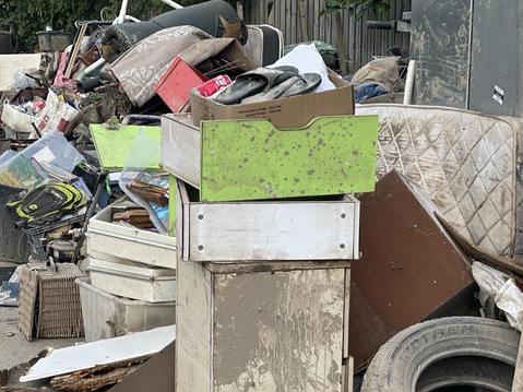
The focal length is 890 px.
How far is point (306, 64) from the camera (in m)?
4.203
